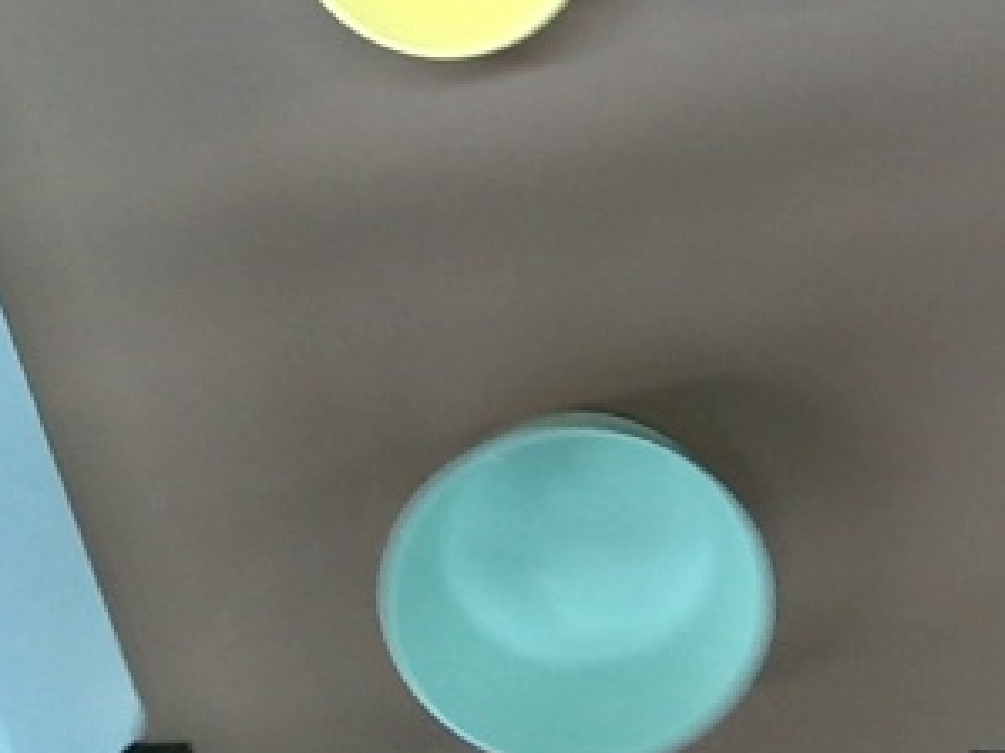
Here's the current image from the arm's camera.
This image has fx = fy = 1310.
1. Estimate the mint-green bowl's real width, not how big it looks in the image. (Unit: inches)
4.7 inches
2. distance camera the mint-green bowl
(Unit: inches)
17.9 inches
